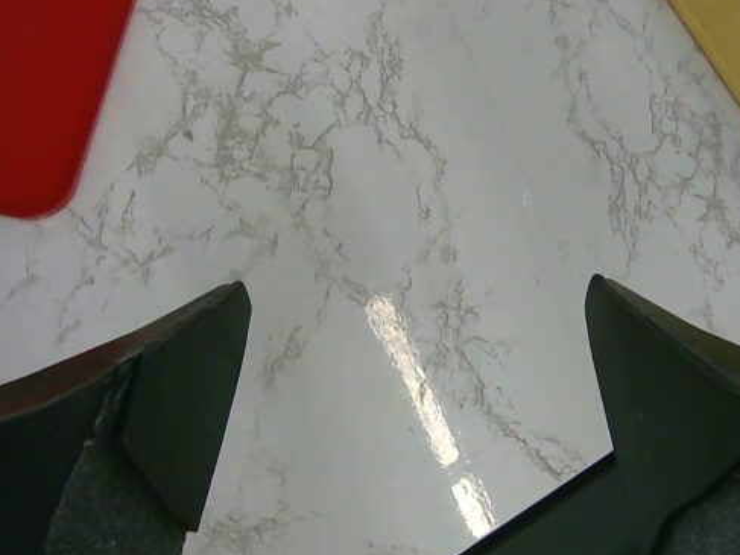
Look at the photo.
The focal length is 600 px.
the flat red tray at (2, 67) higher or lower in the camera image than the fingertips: Higher.
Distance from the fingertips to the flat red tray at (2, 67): 307 millimeters.
